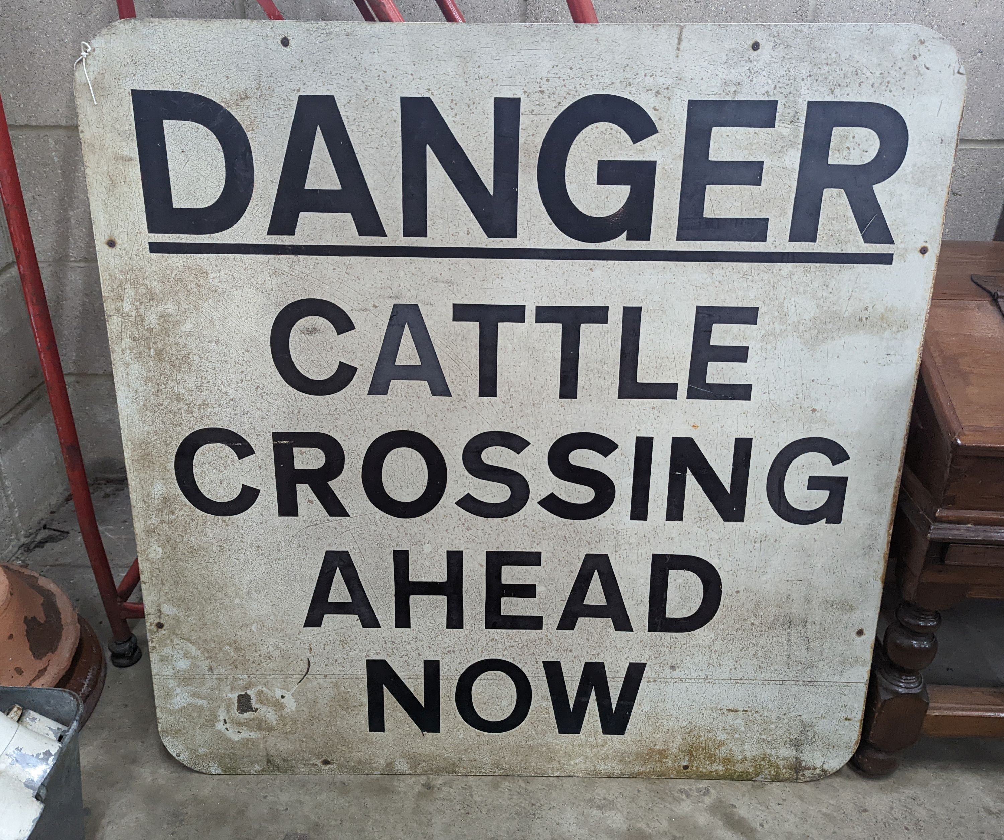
I'd like the distance from the camera to pixel (707, 575). Give it in m. Roughly is fine. Number only.
1.7

How far is the white metal sign from where the picture was taken in m? Roughly is fine. Number only.
1.6

Is distance camera to the turned wooden table leg smaller than 1 m? Yes or no?
no

quick q: the black underline stripe under 0.8 m from the cam? Yes or no?
no

